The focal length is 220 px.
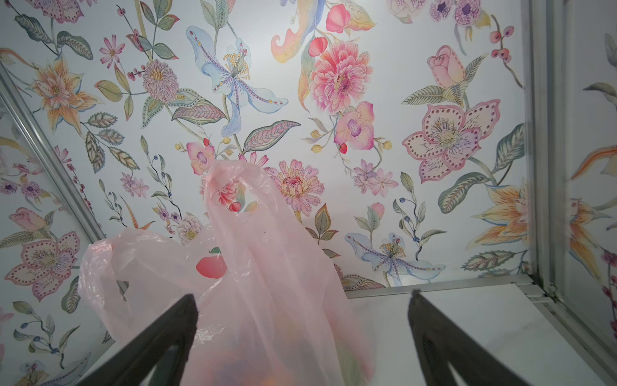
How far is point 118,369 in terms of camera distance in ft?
0.190

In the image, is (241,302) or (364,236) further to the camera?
(364,236)

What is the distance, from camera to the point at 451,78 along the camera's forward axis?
0.402 m

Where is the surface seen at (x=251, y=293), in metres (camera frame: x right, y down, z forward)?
(-0.064, 0.136, 0.284)

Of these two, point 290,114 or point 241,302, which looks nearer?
point 241,302

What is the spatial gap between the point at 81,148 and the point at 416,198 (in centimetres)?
95.3

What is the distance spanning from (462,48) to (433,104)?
0.093 meters

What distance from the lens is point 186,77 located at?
1.711ft

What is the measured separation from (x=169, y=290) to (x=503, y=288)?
65.6 centimetres

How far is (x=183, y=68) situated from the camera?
0.516 meters

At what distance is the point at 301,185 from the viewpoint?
1.800 feet

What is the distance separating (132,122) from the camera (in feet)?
1.941

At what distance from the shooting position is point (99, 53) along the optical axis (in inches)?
21.51

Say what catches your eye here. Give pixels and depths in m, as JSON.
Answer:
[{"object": "bag", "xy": [267, 267], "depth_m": 0.306}]

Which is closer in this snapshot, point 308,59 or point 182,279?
point 182,279

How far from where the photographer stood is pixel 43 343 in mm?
594

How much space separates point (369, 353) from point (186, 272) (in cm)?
36.2

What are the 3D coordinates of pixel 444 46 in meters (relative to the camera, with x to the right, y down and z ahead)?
(0.263, -0.231, 0.390)
